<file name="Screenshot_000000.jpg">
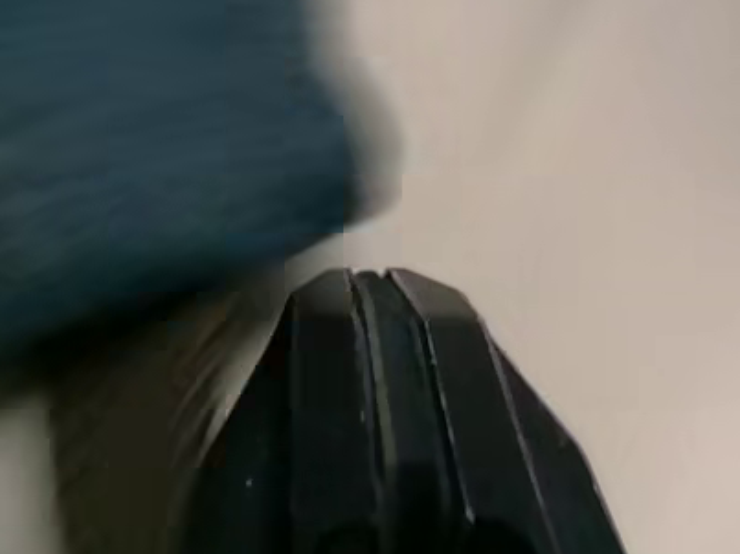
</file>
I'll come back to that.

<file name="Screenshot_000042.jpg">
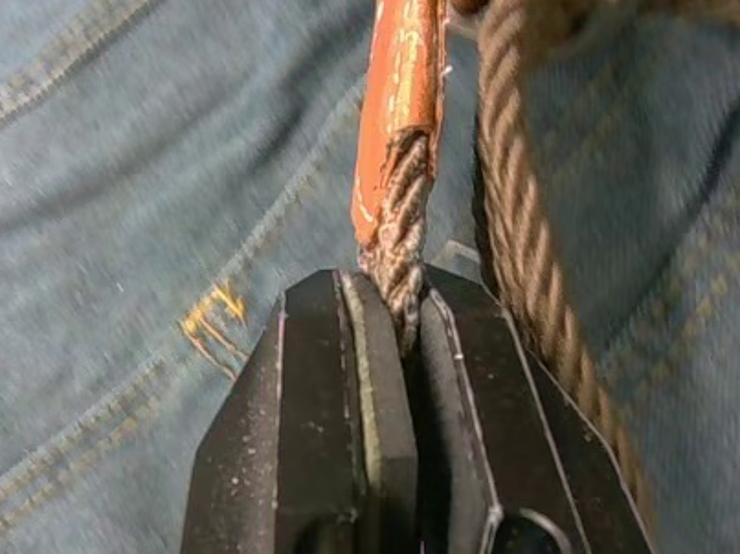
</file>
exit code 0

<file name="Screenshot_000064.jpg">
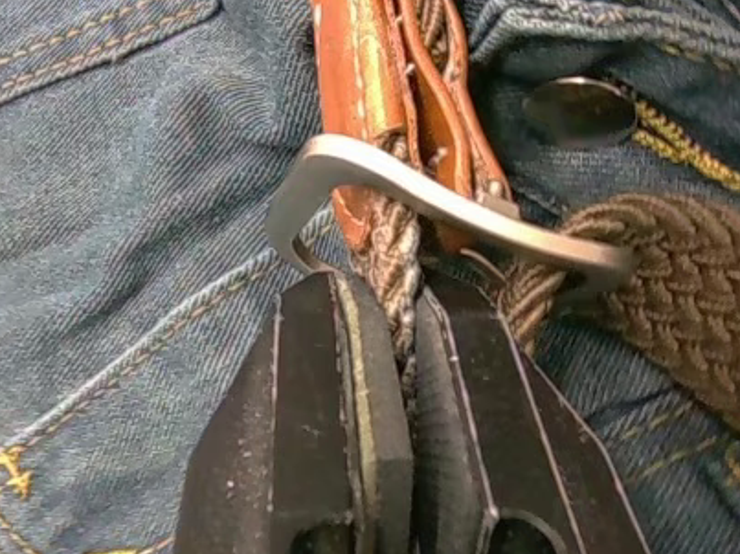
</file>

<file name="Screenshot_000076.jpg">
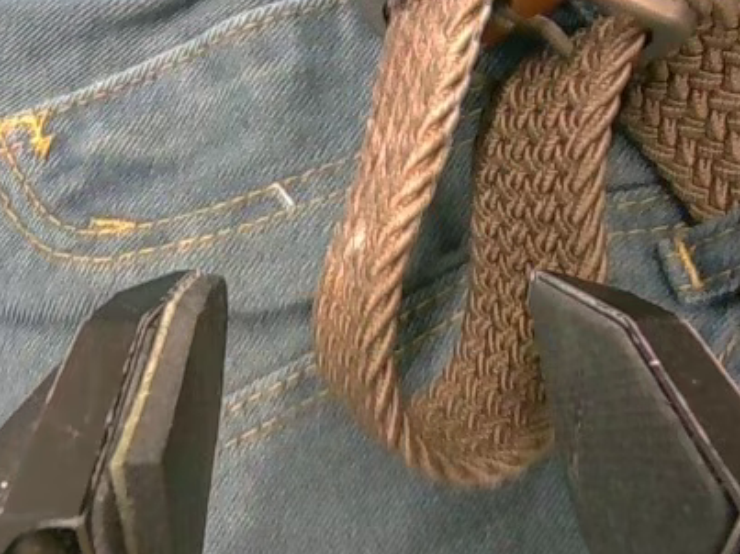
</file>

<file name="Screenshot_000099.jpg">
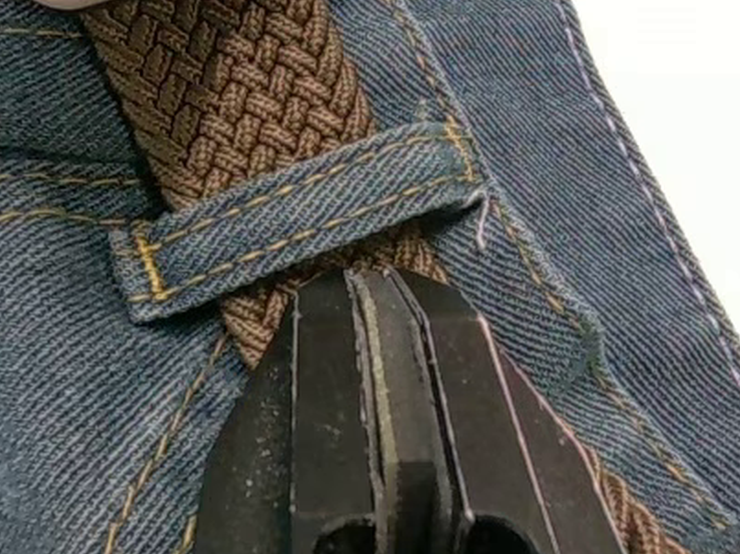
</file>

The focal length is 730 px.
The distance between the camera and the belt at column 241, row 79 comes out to 9.6 cm.
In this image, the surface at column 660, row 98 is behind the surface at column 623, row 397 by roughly 3.2 cm.
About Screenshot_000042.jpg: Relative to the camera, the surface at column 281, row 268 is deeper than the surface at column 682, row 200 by 3.3 cm.
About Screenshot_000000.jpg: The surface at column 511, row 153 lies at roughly 12.1 cm from the camera.
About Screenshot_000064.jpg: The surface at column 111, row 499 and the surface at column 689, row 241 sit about 10.7 cm from each other.
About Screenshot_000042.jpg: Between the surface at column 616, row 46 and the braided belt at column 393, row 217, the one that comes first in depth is the braided belt at column 393, row 217.
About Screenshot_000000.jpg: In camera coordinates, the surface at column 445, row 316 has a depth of 7.4 cm.
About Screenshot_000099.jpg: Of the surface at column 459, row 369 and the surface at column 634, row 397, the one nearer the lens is the surface at column 459, row 369.
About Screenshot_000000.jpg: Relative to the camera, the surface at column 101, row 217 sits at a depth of 7.1 cm.
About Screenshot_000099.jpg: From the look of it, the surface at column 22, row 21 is 9.3 cm from the camera.
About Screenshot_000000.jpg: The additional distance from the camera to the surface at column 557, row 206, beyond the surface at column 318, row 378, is 5.8 cm.
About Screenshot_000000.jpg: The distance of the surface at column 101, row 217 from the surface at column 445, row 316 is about 3.6 cm.
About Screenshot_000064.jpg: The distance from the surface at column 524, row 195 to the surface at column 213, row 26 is 7.7 cm.
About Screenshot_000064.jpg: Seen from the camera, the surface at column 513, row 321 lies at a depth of 8.9 cm.
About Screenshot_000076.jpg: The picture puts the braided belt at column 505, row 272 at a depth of 10.9 cm.
